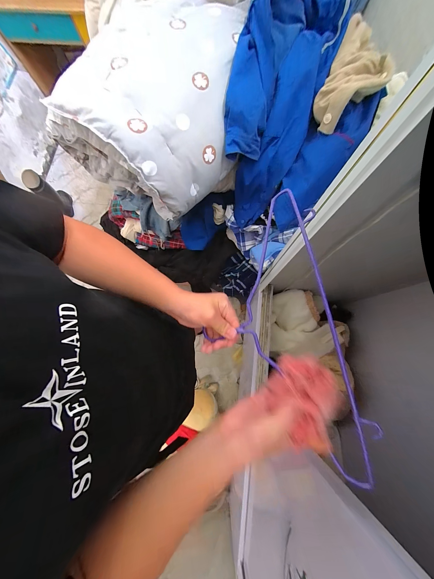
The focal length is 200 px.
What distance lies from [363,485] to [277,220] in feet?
2.150

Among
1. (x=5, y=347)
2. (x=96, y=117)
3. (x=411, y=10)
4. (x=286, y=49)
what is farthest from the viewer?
(x=411, y=10)

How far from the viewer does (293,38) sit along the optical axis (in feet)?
1.749

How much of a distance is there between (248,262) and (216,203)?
11.83 inches

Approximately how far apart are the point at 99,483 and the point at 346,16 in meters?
1.193

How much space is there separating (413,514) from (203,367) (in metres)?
1.025

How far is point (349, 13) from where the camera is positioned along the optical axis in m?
0.570

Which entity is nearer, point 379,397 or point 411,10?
point 379,397

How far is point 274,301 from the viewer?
105.0cm

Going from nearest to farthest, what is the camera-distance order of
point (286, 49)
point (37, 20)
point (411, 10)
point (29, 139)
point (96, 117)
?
1. point (96, 117)
2. point (286, 49)
3. point (411, 10)
4. point (37, 20)
5. point (29, 139)

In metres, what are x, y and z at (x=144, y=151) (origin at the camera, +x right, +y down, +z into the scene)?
(-0.176, -0.333, 0.487)

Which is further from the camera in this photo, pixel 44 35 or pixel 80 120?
pixel 44 35

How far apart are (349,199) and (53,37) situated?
6.648ft

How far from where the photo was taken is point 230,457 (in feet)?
0.891

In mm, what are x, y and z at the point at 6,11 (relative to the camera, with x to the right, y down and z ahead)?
(-1194, -1574, 1139)

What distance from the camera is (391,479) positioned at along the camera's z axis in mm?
643

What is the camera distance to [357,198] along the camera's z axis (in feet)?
1.346

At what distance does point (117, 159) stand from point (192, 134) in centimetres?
21.6

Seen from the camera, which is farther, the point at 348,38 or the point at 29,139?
the point at 29,139

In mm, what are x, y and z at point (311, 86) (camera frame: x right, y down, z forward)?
(263, -562, 558)

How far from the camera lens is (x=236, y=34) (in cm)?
55.7

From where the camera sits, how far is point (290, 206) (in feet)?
2.116

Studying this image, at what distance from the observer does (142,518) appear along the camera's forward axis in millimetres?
253
